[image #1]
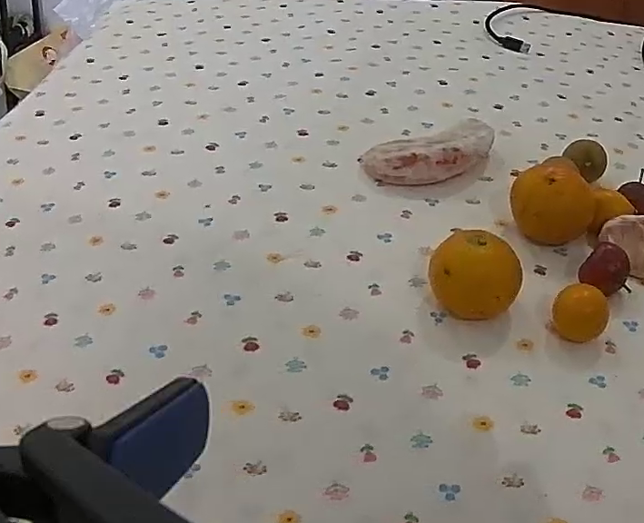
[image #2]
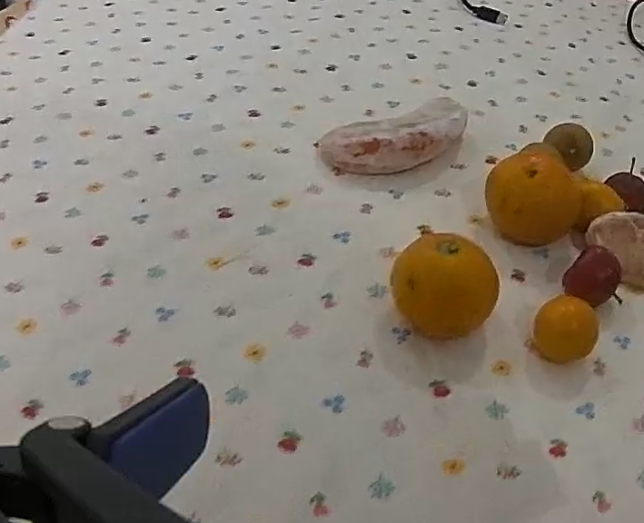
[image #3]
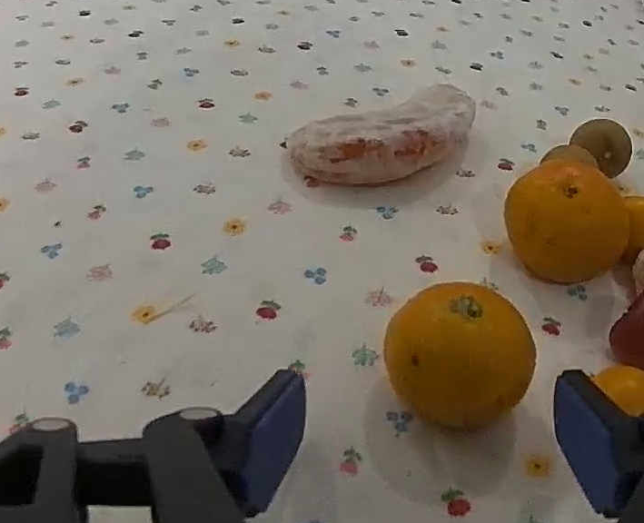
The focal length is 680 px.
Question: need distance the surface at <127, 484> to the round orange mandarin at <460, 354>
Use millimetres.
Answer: 93 millimeters.

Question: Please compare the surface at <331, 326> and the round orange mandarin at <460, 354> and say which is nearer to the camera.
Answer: The round orange mandarin at <460, 354>.

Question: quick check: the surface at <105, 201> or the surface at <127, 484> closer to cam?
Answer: The surface at <127, 484>.

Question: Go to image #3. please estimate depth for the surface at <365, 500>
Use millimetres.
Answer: 161 millimeters.

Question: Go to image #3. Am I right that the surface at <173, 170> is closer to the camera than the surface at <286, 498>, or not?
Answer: No.

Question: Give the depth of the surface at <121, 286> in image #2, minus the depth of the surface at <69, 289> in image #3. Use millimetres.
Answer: 58 millimeters.

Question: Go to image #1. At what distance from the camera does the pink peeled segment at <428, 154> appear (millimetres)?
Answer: 357 millimeters.

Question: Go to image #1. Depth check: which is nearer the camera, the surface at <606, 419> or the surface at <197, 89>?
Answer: The surface at <606, 419>.

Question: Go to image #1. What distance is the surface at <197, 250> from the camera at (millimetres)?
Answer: 319 millimeters.

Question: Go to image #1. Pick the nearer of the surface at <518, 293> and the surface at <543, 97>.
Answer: The surface at <518, 293>.

